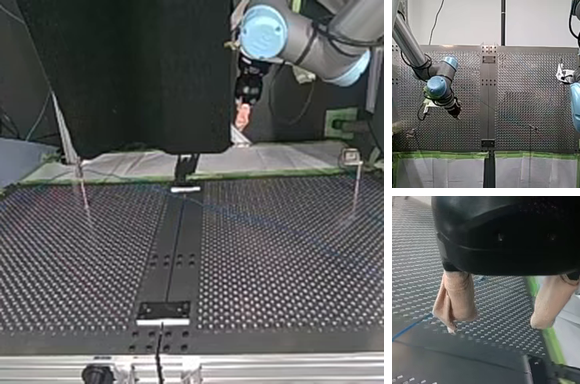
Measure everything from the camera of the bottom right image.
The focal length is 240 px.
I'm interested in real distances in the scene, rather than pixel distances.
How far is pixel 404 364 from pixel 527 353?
11.80 inches

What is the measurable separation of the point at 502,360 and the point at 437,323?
16.7cm

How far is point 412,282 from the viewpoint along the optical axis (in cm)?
58.9

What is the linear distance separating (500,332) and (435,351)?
0.191m

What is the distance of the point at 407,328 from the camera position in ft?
1.533

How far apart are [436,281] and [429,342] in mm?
210

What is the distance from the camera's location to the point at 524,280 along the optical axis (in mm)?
895

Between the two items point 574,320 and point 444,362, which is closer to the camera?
point 444,362

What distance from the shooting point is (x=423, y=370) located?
426mm

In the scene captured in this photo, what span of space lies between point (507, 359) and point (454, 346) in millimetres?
128

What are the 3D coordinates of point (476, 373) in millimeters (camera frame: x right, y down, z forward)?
(-20, 167, 472)

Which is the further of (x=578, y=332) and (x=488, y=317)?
(x=578, y=332)

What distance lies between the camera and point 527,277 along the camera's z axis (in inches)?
36.43

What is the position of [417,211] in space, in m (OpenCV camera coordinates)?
(-0.255, -0.293, 0.909)

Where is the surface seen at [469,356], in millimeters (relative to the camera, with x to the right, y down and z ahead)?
(-35, 139, 498)

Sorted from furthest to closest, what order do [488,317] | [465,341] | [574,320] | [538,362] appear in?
[574,320], [488,317], [538,362], [465,341]

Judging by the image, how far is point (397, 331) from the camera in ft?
1.525

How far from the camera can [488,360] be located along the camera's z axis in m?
0.514

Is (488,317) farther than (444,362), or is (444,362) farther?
(488,317)

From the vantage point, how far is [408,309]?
52.0 cm

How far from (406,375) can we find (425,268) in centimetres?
32.9

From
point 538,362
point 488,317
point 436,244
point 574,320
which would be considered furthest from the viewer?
point 574,320

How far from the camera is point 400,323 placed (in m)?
0.479
